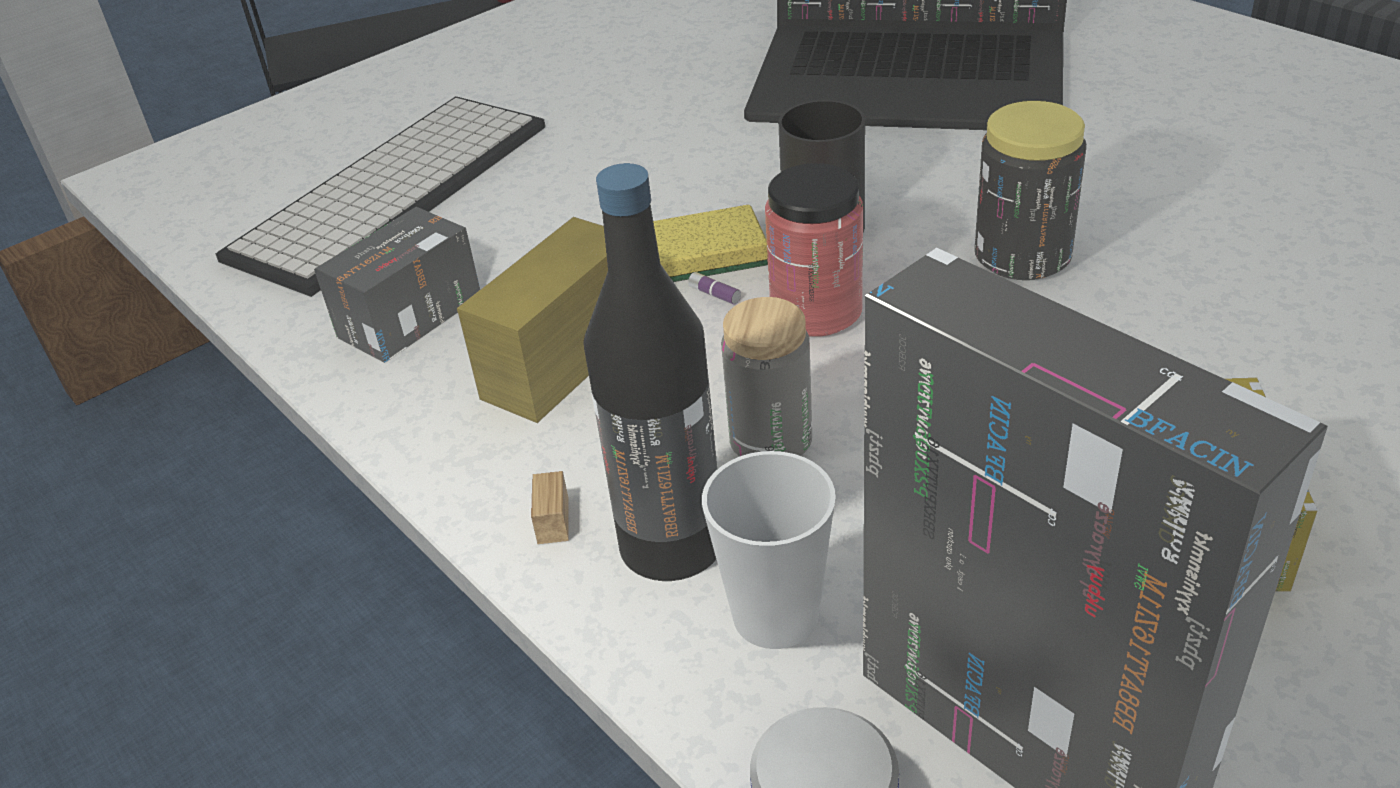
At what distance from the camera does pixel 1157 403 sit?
1.783 feet

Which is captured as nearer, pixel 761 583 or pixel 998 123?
pixel 761 583

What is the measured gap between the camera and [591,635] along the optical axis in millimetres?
856

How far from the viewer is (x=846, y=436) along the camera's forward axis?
98.7cm

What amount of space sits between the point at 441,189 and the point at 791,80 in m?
0.41

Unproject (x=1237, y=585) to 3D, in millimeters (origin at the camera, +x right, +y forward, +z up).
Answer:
(227, 537, -81)

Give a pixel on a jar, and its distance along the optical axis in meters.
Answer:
(767, 377), 0.905 meters

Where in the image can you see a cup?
(778, 570)

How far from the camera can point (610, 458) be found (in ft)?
2.73

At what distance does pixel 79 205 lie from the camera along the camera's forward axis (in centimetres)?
139.1

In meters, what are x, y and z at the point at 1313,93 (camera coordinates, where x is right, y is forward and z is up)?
(0.645, 1.338, 0.316)

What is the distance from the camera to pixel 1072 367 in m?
0.57

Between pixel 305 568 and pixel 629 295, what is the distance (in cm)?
122.6

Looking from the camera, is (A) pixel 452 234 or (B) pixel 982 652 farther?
(A) pixel 452 234

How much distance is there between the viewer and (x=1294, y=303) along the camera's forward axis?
1070 millimetres

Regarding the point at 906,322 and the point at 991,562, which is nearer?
the point at 906,322

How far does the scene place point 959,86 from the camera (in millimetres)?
1386

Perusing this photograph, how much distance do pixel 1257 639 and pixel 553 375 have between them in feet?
1.91

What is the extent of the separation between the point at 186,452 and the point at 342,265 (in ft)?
3.60
